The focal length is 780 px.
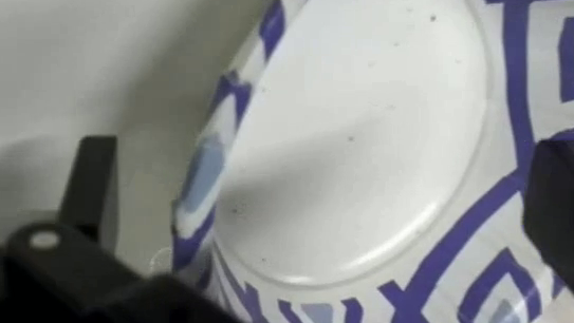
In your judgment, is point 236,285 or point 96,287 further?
point 236,285

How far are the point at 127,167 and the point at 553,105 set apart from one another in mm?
126

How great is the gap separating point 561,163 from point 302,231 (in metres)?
0.09

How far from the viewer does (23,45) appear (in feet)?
0.49

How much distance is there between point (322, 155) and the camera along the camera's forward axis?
0.22 metres

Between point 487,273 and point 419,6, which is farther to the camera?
point 487,273

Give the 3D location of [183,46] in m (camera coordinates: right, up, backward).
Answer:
(-0.024, 0.026, -0.175)

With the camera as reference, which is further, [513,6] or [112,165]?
[513,6]

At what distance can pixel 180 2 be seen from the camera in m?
0.17

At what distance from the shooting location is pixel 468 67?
234 millimetres

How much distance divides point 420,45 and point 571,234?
0.274ft

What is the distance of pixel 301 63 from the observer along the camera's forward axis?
0.20 metres

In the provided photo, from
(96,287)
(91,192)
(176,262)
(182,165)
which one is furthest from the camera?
(182,165)

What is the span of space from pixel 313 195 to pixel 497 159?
0.06 metres

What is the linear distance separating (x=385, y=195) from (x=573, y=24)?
7.0 cm

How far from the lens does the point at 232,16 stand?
7.07 inches

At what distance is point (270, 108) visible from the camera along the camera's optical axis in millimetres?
203

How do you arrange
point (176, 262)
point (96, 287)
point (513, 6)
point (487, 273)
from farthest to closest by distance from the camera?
point (487, 273) → point (513, 6) → point (176, 262) → point (96, 287)

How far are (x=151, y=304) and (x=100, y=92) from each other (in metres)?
0.08

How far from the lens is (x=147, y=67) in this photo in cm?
17.2

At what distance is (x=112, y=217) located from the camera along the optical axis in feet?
0.47

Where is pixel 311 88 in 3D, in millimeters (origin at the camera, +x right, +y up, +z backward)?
(6, 20, -207)

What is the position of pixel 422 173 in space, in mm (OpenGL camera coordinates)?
(40, -3, -242)
